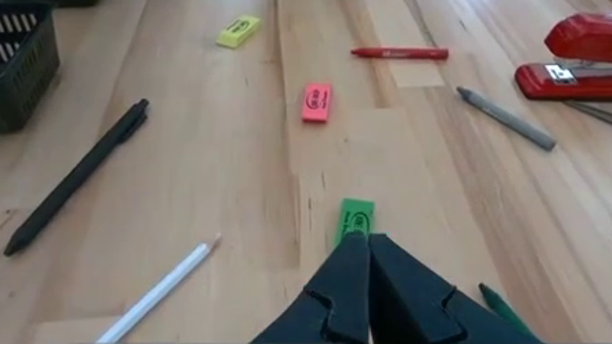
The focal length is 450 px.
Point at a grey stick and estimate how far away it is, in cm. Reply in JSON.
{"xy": [499, 114], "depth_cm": 34.5}
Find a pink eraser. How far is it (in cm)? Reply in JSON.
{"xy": [317, 95], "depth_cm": 35.5}
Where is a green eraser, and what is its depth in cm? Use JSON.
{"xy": [356, 210], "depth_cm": 27.3}
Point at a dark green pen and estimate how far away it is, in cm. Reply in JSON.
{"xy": [492, 294], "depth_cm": 23.8}
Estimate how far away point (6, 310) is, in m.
0.231
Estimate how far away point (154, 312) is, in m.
0.232
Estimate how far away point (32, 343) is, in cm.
21.9
